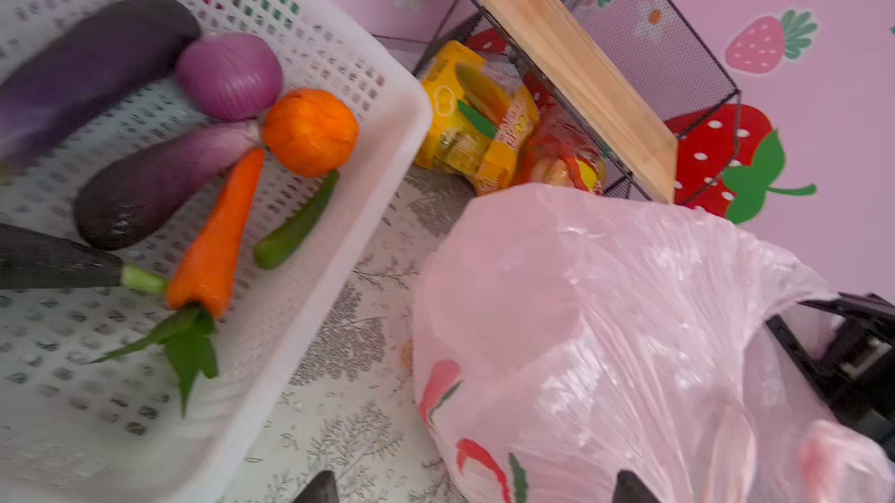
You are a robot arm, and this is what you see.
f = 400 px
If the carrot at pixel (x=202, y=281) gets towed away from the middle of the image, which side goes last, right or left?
Right.
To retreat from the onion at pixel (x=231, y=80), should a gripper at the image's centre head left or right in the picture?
Right.
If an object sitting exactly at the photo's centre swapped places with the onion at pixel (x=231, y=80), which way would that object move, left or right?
Left.
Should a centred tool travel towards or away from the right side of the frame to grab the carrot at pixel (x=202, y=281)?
Away from.
